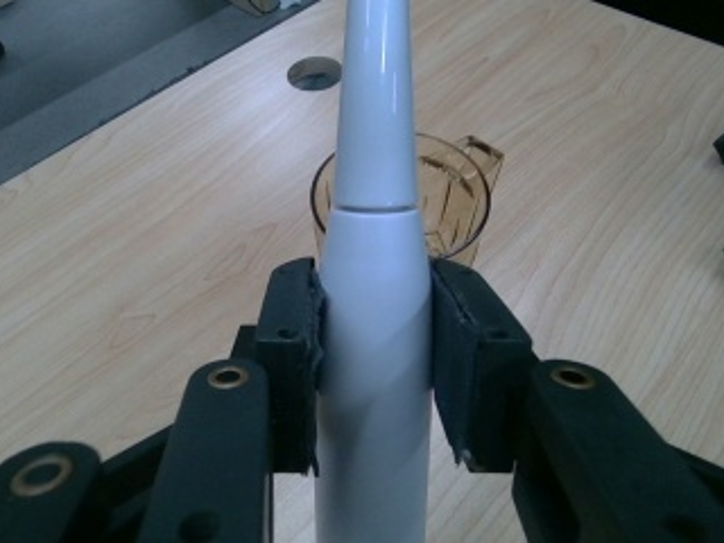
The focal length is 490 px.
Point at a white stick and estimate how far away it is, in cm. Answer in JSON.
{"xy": [376, 277], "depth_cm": 9.0}
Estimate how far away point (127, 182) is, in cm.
37.1
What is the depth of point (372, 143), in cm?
8.8
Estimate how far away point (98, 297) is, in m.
0.315
